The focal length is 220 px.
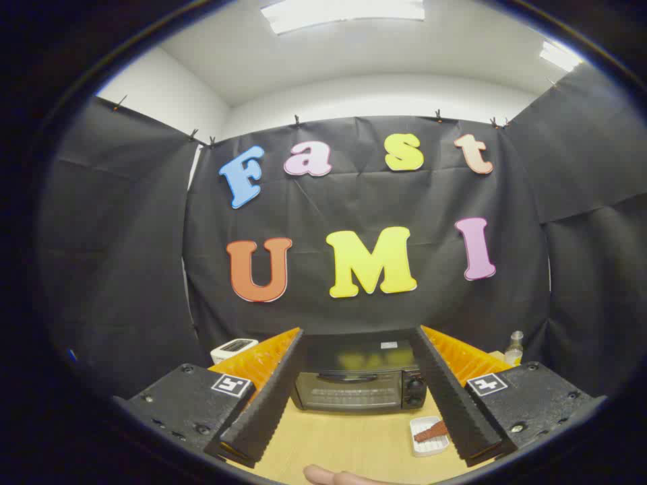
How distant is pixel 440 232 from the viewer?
797 mm

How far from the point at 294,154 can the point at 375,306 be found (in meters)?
0.883

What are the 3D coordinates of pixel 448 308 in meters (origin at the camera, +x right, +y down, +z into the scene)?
(0.486, 0.307, 0.719)

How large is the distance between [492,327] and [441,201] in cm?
69.8

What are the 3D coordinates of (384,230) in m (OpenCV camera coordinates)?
(0.245, -0.059, 0.852)

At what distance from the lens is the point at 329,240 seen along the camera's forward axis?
0.883 metres

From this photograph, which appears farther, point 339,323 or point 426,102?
point 426,102

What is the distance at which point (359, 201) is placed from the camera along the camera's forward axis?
89.2cm

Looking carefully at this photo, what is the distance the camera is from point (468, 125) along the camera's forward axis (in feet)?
2.819

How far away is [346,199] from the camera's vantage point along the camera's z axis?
0.901m

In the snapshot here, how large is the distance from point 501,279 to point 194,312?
1.447m

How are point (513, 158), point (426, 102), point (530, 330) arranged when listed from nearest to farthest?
1. point (530, 330)
2. point (513, 158)
3. point (426, 102)

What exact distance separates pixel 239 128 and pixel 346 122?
4.119 feet

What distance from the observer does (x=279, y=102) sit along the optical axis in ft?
5.300

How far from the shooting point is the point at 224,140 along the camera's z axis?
1.089 m

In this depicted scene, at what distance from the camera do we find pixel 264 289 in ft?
2.846

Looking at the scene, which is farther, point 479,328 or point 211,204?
point 211,204
